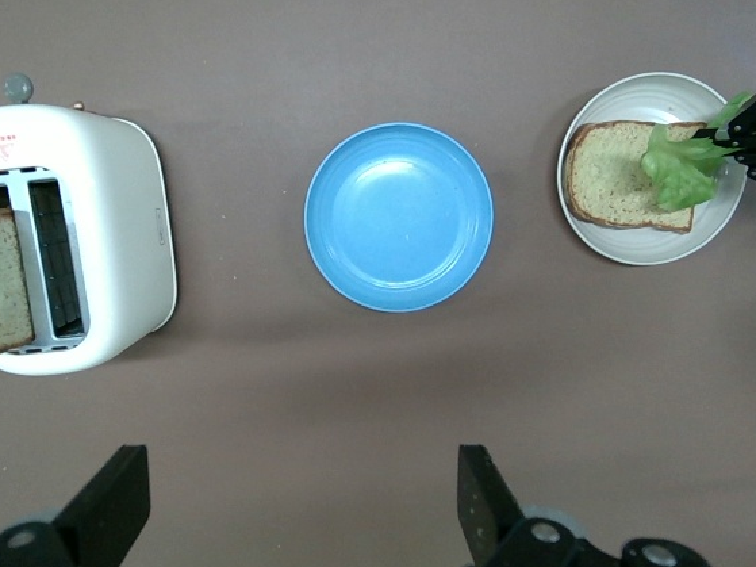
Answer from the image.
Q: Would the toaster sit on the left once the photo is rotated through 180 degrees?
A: no
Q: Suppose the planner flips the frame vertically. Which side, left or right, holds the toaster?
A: left
